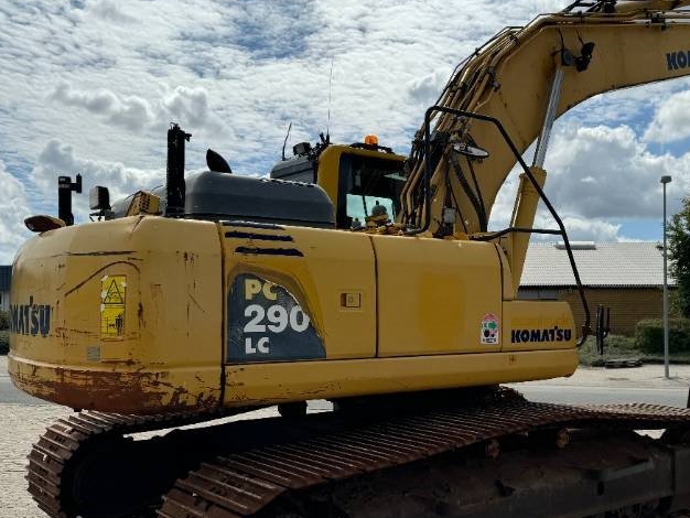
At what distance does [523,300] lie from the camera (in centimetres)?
567

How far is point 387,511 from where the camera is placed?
15.4ft

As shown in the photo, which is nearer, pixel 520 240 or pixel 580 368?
pixel 520 240

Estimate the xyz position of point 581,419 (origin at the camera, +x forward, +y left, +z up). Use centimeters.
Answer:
(553, -161, -110)

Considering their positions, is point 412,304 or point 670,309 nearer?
point 412,304

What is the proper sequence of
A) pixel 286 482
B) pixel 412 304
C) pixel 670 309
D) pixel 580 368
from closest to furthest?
pixel 286 482, pixel 412 304, pixel 580 368, pixel 670 309

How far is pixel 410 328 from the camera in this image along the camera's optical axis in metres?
5.01

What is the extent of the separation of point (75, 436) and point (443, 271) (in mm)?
3034

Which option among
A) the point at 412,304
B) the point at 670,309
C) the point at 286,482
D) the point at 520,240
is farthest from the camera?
the point at 670,309

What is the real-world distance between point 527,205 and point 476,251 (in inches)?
62.0

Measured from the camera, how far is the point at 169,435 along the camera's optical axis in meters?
6.30

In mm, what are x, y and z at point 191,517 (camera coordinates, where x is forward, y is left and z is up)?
(4312, 783, -1324)

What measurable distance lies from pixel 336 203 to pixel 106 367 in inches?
108

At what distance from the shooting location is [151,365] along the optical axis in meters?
4.17

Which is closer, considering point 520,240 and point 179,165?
point 179,165

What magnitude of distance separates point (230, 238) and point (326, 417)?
186cm

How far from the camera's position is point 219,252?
4399 millimetres

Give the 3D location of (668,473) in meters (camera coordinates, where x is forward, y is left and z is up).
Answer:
(6.21, -2.51, -1.67)

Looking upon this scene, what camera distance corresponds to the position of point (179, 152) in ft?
15.1

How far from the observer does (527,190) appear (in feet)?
22.3

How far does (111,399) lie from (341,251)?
145 centimetres

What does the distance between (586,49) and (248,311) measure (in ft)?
14.2

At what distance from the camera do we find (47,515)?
6803 millimetres
